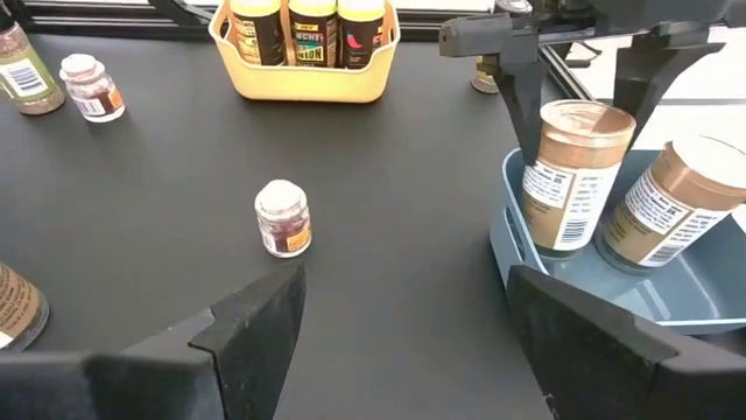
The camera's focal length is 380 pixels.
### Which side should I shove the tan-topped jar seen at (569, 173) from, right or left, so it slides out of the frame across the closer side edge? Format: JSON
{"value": "left"}

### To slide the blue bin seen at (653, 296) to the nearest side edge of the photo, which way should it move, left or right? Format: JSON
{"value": "right"}

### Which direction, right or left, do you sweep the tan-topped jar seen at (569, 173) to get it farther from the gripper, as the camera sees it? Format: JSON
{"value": "right"}

